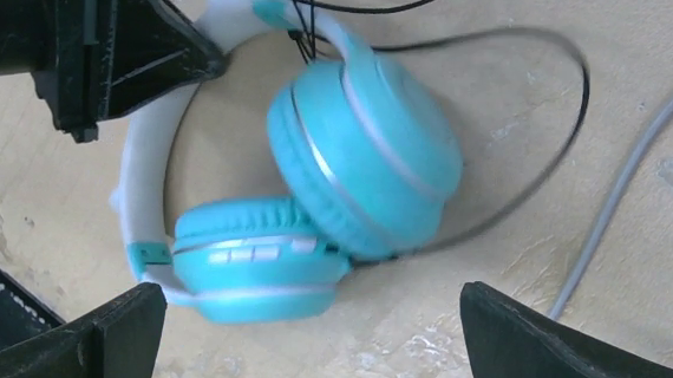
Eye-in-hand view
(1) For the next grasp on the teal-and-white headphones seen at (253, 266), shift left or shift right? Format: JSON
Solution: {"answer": "left"}
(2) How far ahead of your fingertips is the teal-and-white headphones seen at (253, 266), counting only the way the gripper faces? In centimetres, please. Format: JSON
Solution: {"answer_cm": 4.3}
